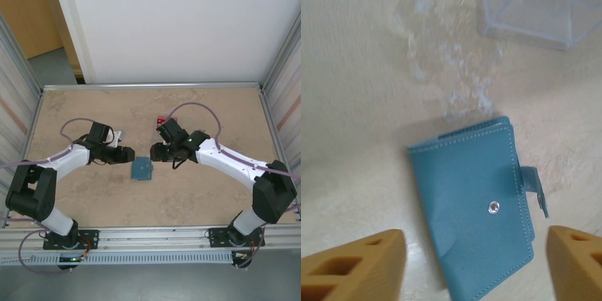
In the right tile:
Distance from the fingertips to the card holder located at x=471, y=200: 58 mm.
